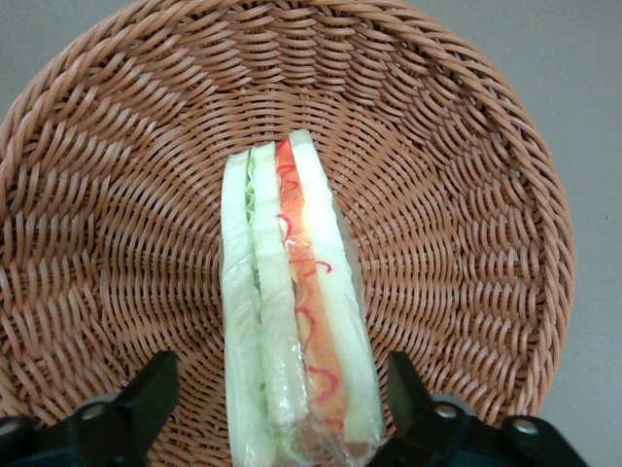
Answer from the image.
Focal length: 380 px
Query: Find a sandwich. Give the pixel, then the depth in millimetres.
Result: [292, 311], 129 mm
Query: Distance between the point at [26, 361] and the point at [151, 103] please
Result: 144 mm.
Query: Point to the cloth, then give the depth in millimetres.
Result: No cloth in view.
